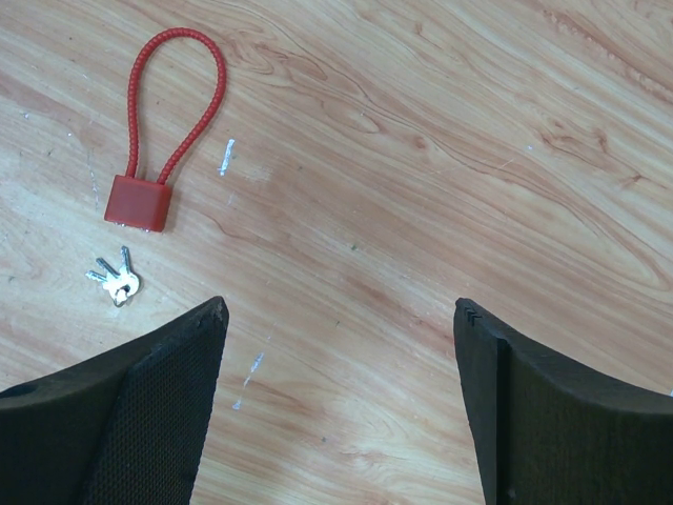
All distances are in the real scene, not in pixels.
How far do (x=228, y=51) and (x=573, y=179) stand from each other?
0.872 ft

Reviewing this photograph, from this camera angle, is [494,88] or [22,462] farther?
[494,88]

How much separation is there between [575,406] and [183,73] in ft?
1.053

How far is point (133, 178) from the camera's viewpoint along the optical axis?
295 millimetres

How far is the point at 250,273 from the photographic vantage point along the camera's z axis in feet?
1.034

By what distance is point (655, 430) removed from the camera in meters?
0.046

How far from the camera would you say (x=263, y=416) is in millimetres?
315

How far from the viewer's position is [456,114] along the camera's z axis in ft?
1.062

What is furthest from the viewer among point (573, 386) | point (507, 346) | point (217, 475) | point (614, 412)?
point (217, 475)

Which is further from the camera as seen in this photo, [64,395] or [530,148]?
[530,148]

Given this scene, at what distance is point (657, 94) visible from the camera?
0.332m

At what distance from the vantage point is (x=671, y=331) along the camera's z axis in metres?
0.331

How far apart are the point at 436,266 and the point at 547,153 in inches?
4.69

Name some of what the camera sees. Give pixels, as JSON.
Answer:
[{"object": "red cable lock", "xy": [156, 137]}]

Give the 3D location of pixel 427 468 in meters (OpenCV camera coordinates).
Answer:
(0.066, 0.155, 0.320)

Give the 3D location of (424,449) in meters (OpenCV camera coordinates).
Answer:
(0.063, 0.141, 0.320)

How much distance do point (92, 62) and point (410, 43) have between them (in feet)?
0.721

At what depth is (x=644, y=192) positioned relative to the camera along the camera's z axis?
1.084ft
